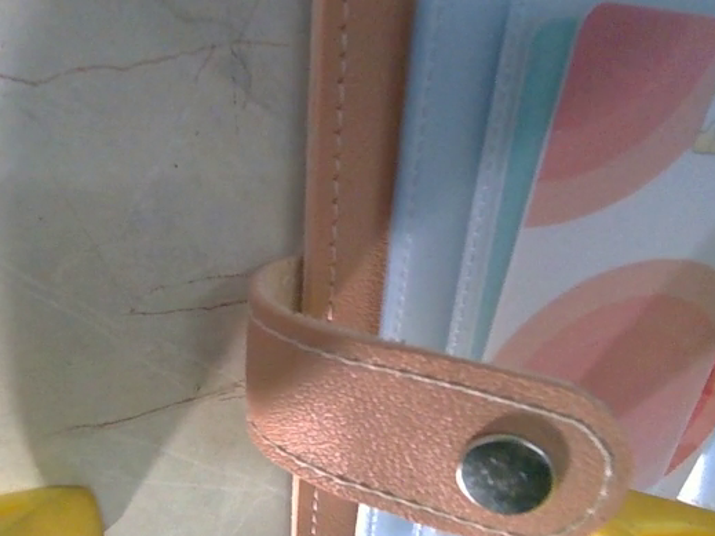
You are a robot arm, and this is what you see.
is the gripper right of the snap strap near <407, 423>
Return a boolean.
False
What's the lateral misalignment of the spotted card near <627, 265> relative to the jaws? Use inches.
Right: 1.9 inches.
